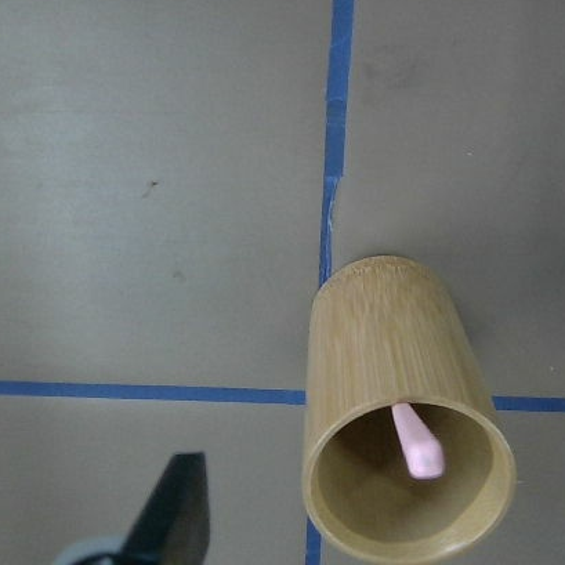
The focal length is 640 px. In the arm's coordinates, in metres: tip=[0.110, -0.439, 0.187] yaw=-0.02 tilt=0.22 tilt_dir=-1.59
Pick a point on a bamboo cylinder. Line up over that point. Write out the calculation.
Bamboo cylinder: at (388, 344)
Spot straight below the gripper: (366, 231)
Offset right in the image ≈ 0.005 m
Offset up in the image ≈ -0.020 m
Image right, in the arm's axes = (cos(yaw), sin(yaw)) = (cos(-0.02), sin(-0.02)) = (1.000, -0.020)
Image up, in the arm's axes = (-sin(yaw), cos(yaw)) = (0.020, 1.000)
Move = offset right · image right + offset up · image up = 0.005 · (1.000, -0.020) + (-0.020) · (0.020, 1.000) = (0.005, -0.020) m
Goal = tip + move = (0.110, -0.439) + (0.005, -0.020) = (0.115, -0.459) m
Length of the move = √(0.005² + (-0.020)²) = 0.021 m
Lined up before the move (within 0.02 m)? 0.021 ≥ 0.02, so no
